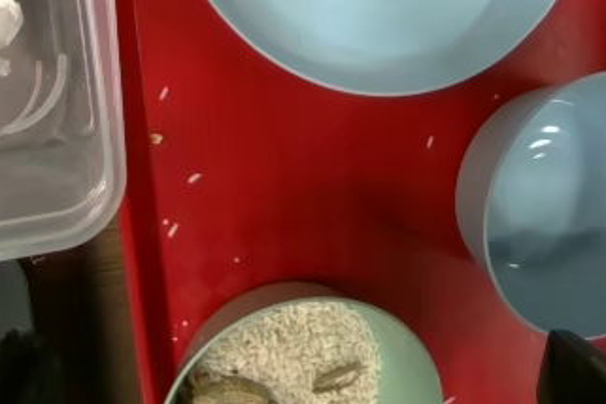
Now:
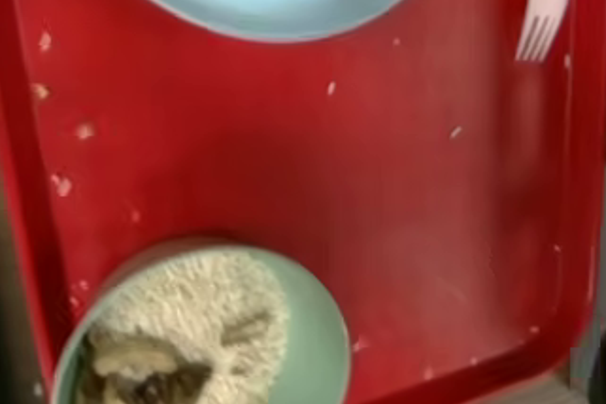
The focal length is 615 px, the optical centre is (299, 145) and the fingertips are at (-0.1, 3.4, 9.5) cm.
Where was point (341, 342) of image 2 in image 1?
[434, 396]
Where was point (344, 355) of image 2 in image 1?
out of view
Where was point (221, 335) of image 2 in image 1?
[314, 382]
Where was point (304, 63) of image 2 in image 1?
[404, 117]
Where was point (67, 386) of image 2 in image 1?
out of view
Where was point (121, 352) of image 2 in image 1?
[218, 391]
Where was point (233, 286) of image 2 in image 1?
[327, 333]
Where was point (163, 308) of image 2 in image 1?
[259, 351]
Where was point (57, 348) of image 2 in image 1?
[162, 385]
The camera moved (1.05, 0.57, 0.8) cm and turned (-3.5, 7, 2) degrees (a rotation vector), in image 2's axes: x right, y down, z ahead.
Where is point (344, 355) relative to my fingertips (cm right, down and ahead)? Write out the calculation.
Match in image 1: out of view, so can't triangulate
Estimated depth ≈ 26.7 cm
Right of the camera = (x - centre x) · depth / focal length = (344 - 299) · 26.7 / 615 = 2.0 cm
Down from the camera = (y - centre y) · depth / focal length = (355 - 145) · 26.7 / 615 = 9.1 cm
Offset = (right, down, depth) - fingertips = (2.0, 9.1, 26.7) - (-0.1, 3.4, 9.5) = (2.1, 5.7, 17.2) cm
Is that point where the fingertips would close? no
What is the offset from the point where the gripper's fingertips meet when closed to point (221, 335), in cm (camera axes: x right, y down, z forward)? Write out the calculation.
Match in image 1: (314, 382)
Lens distortion: small
Corrected for the turn = (314, 382) rotated by (3.5, -7, -2) degrees = (247, 341)
Parallax in x = 247 - 221 = 26 px
Pixels from centre = 247 - 299 = -52 px
Depth = (focal length · move right - pixels from centre · move ahead) / parallax = (615 · 1.05 - (-52) · 0.8) / 26 = (645.75 - (-41.6)) / 26 = 687.35 / 26 = 26.4 cm
Right of the camera = (x - centre x) · depth / focal length = (221 - 299) · 26.4 / 615 = -3.3 cm
Down from the camera = (y - centre y) · depth / focal length = (335 - 145) · 26.4 / 615 = 8.2 cm
Offset = (right, down, depth) - fingertips = (-3.3, 8.2, 26.4) - (-0.1, 3.4, 9.5) = (-3.2, 4.8, 16.9) cm
Is that point where the fingertips would close? no
